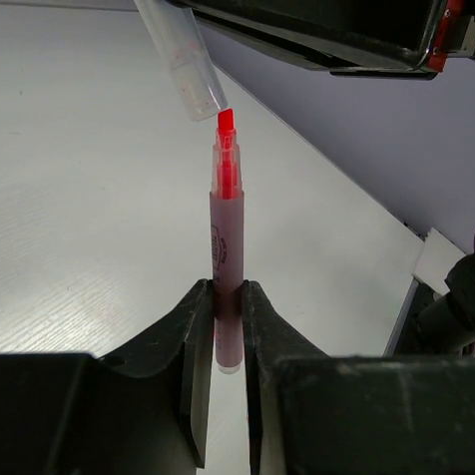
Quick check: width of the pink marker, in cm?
1.0 centimetres.
